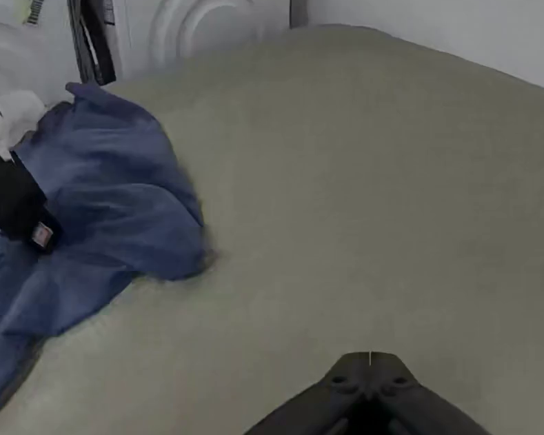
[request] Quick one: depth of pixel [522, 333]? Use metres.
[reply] The depth is 0.251 m.
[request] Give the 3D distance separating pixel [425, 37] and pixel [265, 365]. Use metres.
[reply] Around 0.997 m.
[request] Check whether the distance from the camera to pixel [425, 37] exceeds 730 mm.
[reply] Yep
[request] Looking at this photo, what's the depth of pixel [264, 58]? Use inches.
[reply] I'd say 30.9 in.
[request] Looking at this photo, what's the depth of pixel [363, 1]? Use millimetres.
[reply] It's about 1042 mm away.
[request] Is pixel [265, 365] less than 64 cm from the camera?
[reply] Yep
